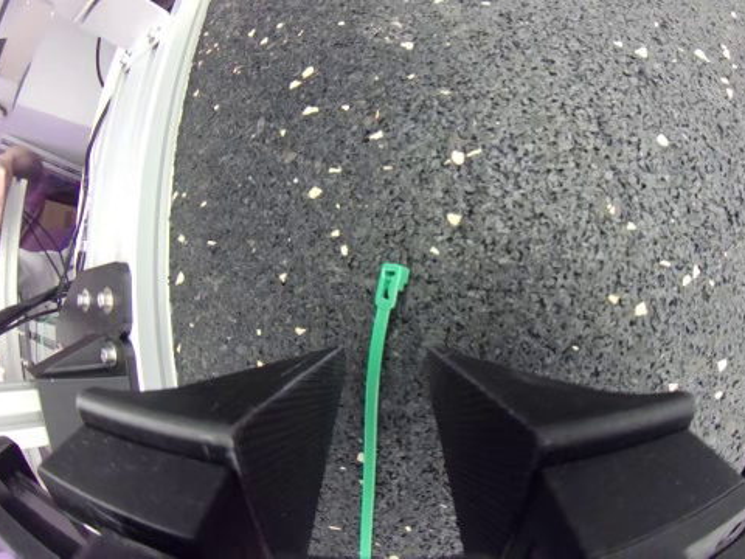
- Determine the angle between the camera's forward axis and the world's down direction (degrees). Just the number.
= 23
